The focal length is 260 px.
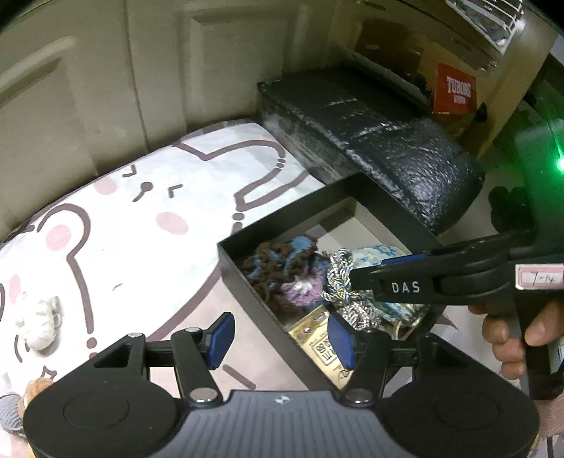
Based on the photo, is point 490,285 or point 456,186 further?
point 456,186

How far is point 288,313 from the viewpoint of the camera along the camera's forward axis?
253 millimetres

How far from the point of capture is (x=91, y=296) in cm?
23.0

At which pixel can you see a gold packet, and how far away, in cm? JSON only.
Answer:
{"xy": [317, 338], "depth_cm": 24.5}

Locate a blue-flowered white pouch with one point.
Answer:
(382, 254)

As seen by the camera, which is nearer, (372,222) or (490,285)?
(490,285)

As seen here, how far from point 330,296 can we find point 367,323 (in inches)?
1.82

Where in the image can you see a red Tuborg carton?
(456,93)

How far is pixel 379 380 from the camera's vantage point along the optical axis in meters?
0.07

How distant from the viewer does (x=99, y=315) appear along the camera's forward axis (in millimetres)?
224

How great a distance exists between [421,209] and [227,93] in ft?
1.12

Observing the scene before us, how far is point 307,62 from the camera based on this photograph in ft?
1.23

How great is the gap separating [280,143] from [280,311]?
0.29 metres

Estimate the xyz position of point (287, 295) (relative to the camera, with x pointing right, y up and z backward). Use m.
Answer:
(-0.013, -0.021, -0.245)

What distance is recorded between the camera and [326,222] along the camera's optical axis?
0.34 meters

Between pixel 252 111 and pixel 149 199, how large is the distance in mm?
245

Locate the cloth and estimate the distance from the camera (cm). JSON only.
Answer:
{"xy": [148, 218], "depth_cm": 28.9}

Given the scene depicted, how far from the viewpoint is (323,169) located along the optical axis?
1.182ft

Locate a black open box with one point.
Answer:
[247, 278]

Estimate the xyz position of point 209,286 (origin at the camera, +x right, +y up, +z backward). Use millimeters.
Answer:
(-98, -15, -273)

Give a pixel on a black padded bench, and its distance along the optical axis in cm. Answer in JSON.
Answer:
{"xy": [388, 141], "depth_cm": 33.4}

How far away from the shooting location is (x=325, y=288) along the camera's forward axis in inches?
10.38
